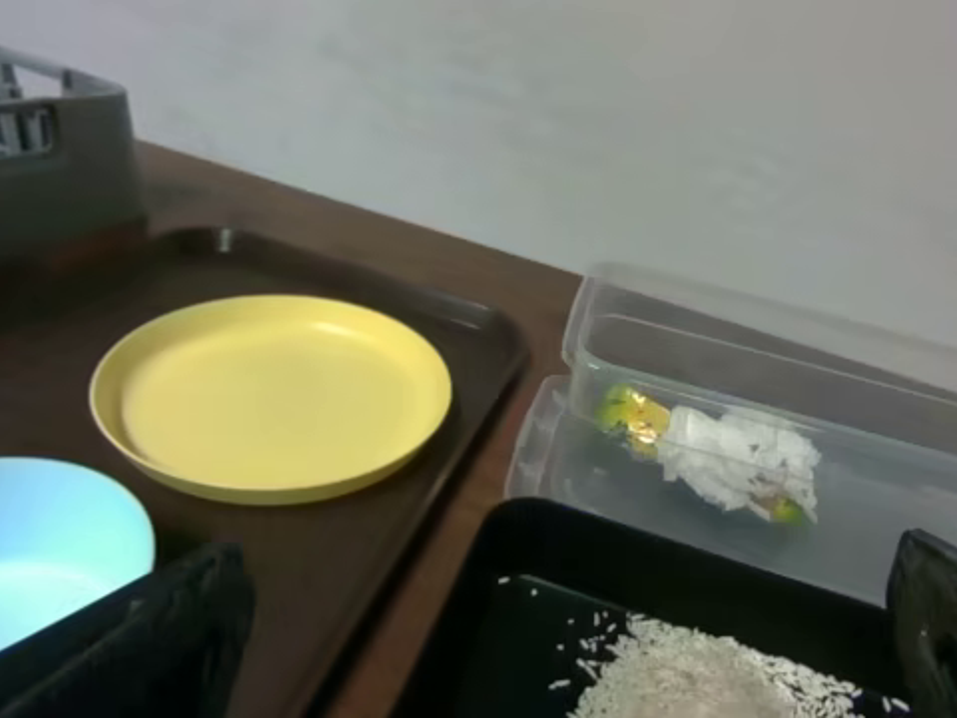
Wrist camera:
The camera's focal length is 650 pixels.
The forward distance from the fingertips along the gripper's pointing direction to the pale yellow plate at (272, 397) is 25.5 centimeters.
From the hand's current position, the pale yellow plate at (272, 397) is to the left.
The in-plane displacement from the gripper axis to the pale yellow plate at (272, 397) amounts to 16.6 centimeters to the left and 10.5 centimeters down.
